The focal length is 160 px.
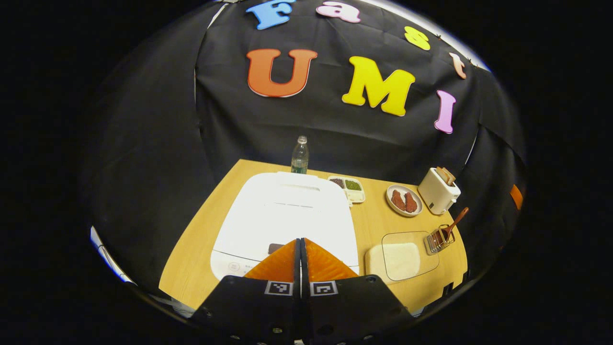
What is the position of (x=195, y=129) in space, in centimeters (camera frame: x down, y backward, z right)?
(-25.0, -58.5, -54.6)

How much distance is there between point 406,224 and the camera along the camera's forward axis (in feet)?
1.43

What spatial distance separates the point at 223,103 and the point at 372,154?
0.78 meters

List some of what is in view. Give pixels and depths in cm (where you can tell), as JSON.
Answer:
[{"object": "rice tray", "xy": [407, 254], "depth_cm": 30.0}, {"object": "table", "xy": [201, 249], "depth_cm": 29.2}, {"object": "rice cooker", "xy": [287, 215]}]

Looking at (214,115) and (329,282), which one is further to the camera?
(214,115)

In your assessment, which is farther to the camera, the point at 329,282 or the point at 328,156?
the point at 328,156

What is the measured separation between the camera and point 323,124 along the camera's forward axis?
0.65m

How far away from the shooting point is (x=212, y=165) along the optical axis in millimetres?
772

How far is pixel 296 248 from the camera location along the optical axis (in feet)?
0.41

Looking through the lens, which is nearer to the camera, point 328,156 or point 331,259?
point 331,259

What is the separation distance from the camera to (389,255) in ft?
0.99

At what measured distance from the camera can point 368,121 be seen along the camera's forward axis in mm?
629

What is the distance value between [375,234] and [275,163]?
1.926ft

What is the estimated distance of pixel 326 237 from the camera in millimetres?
202

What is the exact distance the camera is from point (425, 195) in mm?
540

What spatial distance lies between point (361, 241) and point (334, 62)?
0.78 meters

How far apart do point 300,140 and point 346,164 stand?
0.38 metres

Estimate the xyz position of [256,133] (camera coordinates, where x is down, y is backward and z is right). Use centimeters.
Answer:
(-21.7, -68.1, -23.0)
